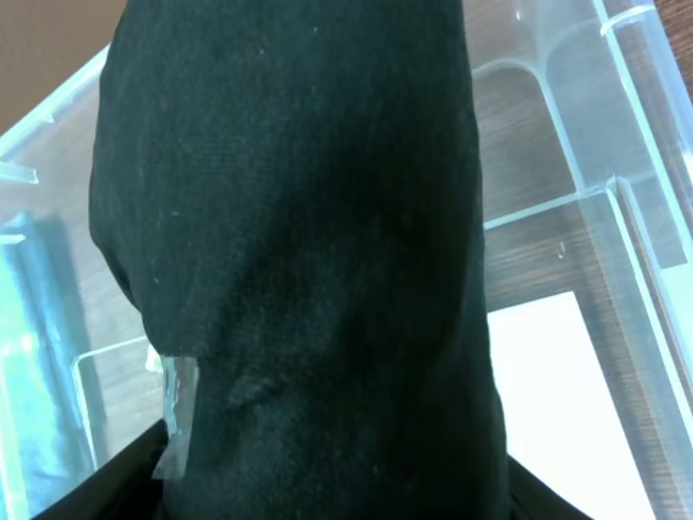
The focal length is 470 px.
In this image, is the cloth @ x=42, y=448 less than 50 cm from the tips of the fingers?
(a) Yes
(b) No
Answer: a
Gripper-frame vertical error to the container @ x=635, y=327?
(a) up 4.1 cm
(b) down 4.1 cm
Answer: b
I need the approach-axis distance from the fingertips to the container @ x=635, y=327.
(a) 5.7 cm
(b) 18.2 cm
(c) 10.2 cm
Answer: c
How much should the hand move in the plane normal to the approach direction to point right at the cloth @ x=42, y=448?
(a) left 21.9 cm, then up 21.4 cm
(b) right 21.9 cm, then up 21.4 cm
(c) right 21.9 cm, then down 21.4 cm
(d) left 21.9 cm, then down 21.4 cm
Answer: d
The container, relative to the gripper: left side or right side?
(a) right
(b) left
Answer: a
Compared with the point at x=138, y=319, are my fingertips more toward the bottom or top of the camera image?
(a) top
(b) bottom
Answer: b
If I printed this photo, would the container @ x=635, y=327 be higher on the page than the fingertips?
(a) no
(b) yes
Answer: b
